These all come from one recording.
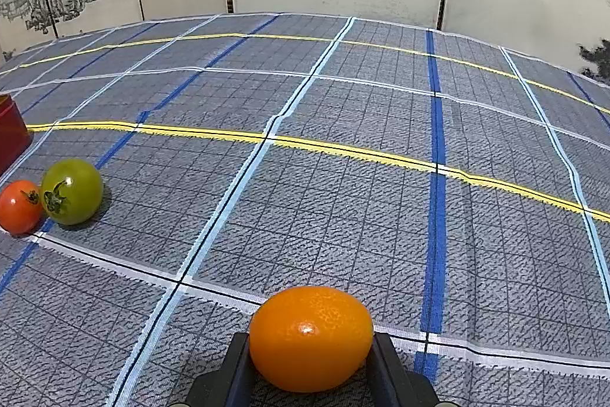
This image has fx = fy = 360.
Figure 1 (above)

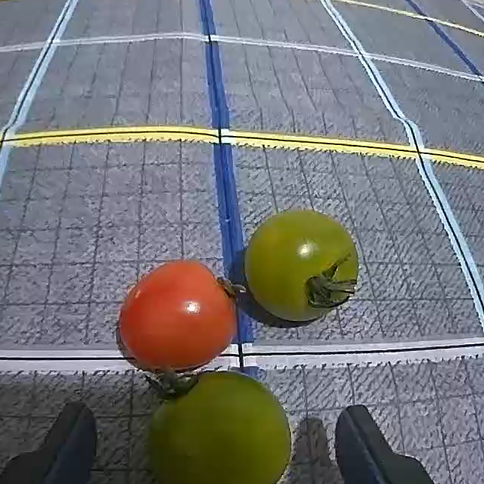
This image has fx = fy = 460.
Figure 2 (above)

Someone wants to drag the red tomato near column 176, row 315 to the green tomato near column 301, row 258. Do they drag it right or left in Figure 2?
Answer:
right
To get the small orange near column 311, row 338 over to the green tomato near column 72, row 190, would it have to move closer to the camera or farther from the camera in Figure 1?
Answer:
farther
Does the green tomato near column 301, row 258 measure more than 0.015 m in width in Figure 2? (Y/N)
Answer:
Y
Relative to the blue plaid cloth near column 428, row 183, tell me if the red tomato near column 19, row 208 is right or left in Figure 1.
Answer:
left
